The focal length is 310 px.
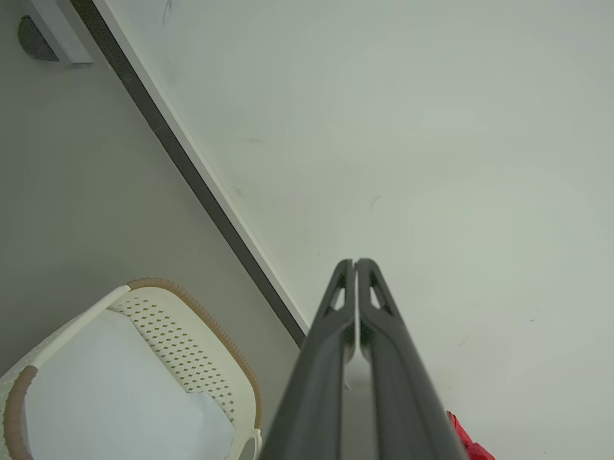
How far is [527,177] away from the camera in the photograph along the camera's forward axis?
52.9 centimetres

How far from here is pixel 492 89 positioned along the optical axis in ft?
1.611

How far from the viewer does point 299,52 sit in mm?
558

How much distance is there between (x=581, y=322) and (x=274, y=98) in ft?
2.690

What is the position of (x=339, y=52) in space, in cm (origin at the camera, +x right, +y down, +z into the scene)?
(5.6, -30.5, 53.8)

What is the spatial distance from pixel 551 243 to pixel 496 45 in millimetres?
386

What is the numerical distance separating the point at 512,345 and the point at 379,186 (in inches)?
20.53

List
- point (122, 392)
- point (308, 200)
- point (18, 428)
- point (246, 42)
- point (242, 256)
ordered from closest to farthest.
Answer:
point (18, 428) → point (122, 392) → point (246, 42) → point (308, 200) → point (242, 256)

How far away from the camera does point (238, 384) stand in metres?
0.501

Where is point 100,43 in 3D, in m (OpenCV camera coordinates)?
(-0.393, -0.358, 0.645)

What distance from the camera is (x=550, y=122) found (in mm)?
483

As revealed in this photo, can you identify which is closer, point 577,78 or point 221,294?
point 577,78

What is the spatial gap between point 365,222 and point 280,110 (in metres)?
0.279

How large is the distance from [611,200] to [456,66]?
1.252 ft

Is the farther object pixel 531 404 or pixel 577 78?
pixel 531 404

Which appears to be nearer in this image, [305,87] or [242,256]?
[305,87]

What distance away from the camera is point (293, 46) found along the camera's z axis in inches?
21.94

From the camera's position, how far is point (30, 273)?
0.441m

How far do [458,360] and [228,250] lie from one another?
652 mm

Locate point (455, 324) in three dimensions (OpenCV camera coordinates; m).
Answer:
(0.361, 0.230, 0.711)

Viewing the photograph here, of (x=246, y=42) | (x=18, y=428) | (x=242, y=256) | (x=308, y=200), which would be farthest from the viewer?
(x=242, y=256)

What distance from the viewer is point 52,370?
0.362 meters

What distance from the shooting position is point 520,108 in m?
0.489
